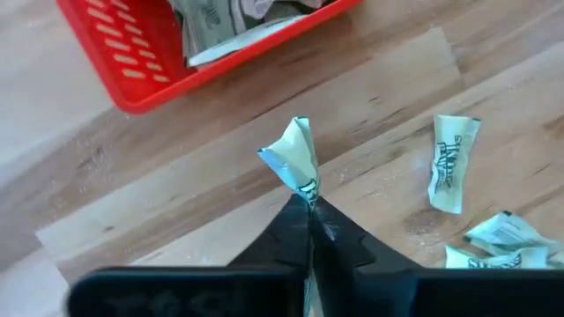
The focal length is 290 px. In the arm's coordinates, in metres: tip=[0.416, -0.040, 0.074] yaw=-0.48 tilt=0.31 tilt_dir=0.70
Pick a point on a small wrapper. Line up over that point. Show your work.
Small wrapper: pixel (456, 129)
Going straight down, the gripper lands at: (287, 185)
Error right in the picture ~ 0.106 m
Error up in the picture ~ 0.035 m
Picture right, in the arm's axes = (cos(yaw), sin(yaw)) = (cos(-0.48), sin(-0.48)) = (0.887, -0.462)
Picture up, in the arm's axes = (-sin(yaw), cos(yaw)) = (0.462, 0.887)
Move = error right * picture right + error up * picture up = 0.106 * (0.887, -0.462) + 0.035 * (0.462, 0.887) = (0.110, -0.018) m
Goal = tip + move = (0.416, -0.040) + (0.110, -0.018) = (0.526, -0.058) m
Length of the move = sqrt(0.110**2 + (-0.018)**2) = 0.111 m
Lined up already (within 0.02 m)? 0.111 >= 0.02, so no
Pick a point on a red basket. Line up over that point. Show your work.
Red basket: pixel (126, 29)
Going straight down, the gripper lands at: (287, 185)
Error right in the picture ~ -0.082 m
Error up in the picture ~ 0.082 m
Picture right, in the arm's axes = (cos(yaw), sin(yaw)) = (cos(-0.48), sin(-0.48)) = (0.887, -0.462)
Picture up, in the arm's axes = (-sin(yaw), cos(yaw)) = (0.462, 0.887)
Move = error right * picture right + error up * picture up = -0.082 * (0.887, -0.462) + 0.082 * (0.462, 0.887) = (-0.035, 0.111) m
Goal = tip + move = (0.416, -0.040) + (-0.035, 0.111) = (0.381, 0.071) m
Length of the move = sqrt((-0.035)**2 + 0.111**2) = 0.116 m
Lined up already (within 0.02 m)? 0.116 >= 0.02, so no
